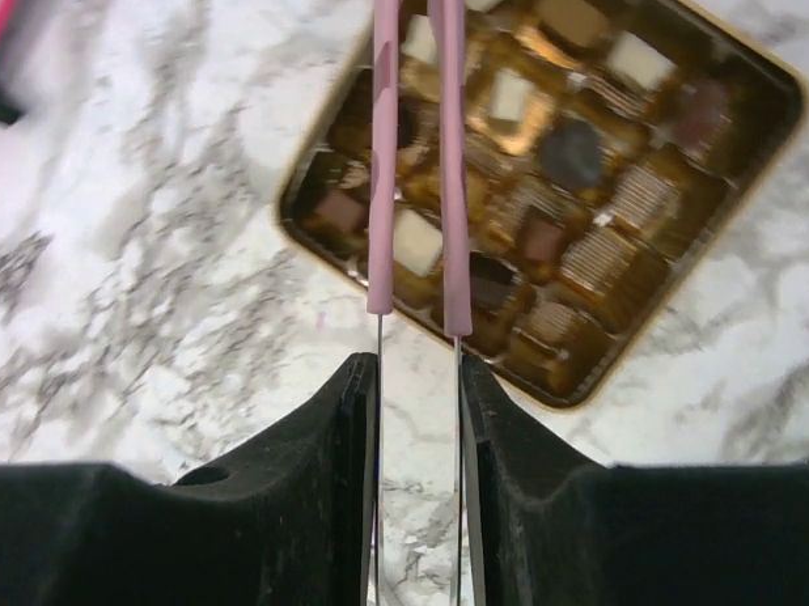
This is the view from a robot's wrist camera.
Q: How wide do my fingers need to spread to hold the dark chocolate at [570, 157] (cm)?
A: around 3.1 centimeters
